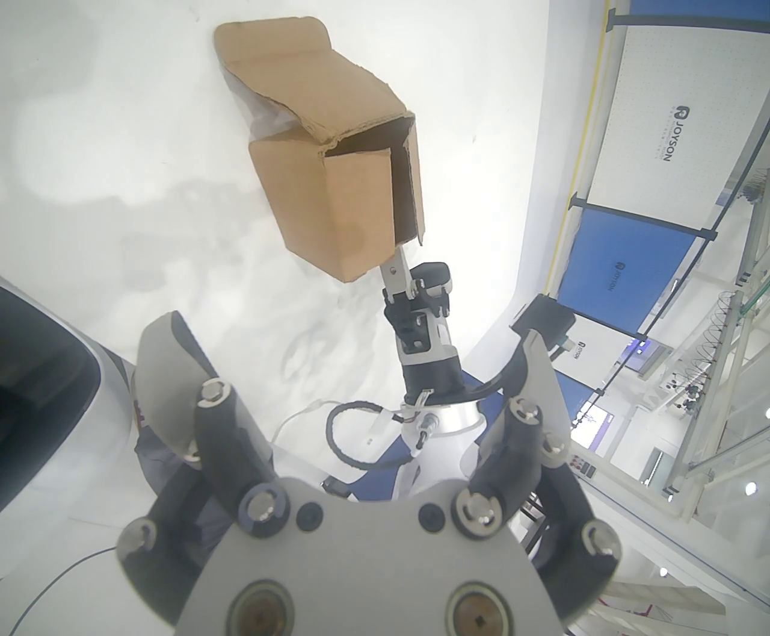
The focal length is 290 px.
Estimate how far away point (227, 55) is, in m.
0.15
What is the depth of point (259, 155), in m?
0.18
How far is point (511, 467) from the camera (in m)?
0.07
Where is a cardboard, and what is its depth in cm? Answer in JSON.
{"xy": [340, 177], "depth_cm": 15.4}
